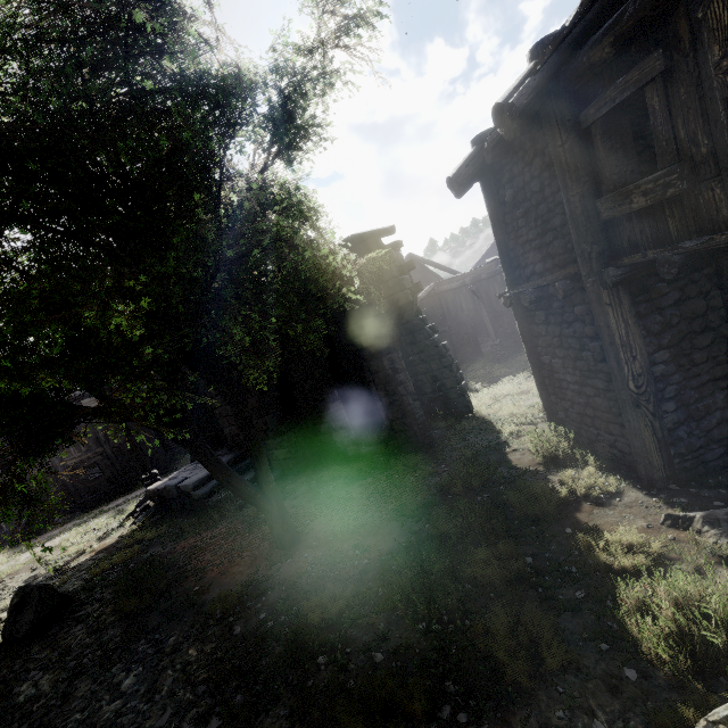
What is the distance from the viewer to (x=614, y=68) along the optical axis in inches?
180

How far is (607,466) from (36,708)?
403 inches

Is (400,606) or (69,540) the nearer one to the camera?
(400,606)

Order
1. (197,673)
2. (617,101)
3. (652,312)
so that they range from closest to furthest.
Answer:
(617,101), (197,673), (652,312)

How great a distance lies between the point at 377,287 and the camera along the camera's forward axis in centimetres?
1053

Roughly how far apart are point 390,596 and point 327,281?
7.20 m

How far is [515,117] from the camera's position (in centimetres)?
504

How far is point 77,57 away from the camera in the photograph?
378cm

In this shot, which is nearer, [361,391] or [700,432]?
[700,432]

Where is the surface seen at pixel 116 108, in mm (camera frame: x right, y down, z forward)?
(-3319, -3426, 4883)

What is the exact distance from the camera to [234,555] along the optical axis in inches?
331

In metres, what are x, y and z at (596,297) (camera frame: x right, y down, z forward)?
(3.71, -1.06, 5.80)

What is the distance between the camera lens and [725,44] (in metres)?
3.38

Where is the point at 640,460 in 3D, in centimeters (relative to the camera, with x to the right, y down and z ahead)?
(459, 159, 603)

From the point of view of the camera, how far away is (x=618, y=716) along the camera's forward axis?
10.6 ft

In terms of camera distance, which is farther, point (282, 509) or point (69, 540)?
point (69, 540)

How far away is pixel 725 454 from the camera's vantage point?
19.4 feet

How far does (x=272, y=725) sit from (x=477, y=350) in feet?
73.1

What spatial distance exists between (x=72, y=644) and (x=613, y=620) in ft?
29.9

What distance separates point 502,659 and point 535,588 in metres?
1.22

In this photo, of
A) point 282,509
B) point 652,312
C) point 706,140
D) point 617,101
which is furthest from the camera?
point 282,509

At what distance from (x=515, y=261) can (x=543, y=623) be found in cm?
663

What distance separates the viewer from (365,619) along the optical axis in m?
5.17
